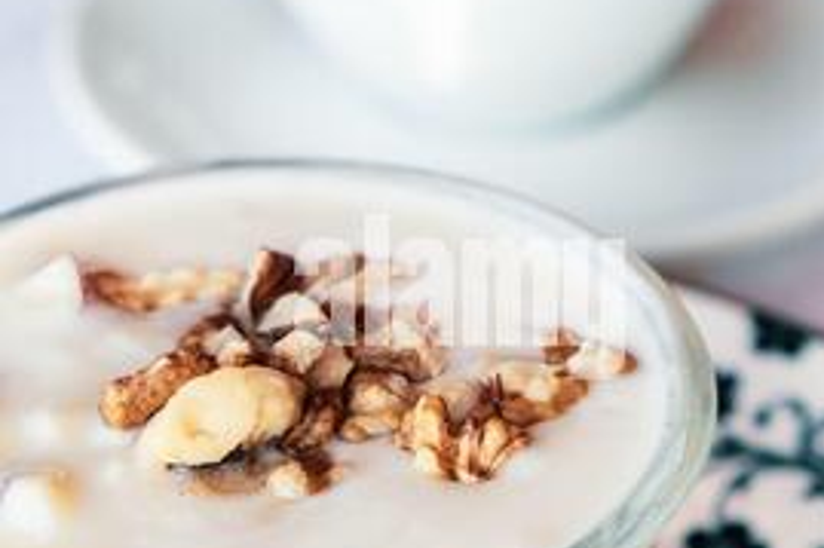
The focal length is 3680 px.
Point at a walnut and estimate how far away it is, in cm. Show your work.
Position in the image: (222, 417)
Edges: (139, 448), (301, 387)
Span in the image = √((301 - 139)² + (448 - 387)²) = 173 px
Physical span ≈ 1.9 cm
Distance from the camera = focal length × physical span / span in the image = 3680 × 1.9 / 173 = 40.4 cm
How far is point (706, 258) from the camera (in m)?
0.541
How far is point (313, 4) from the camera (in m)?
0.584
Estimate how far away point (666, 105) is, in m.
0.594
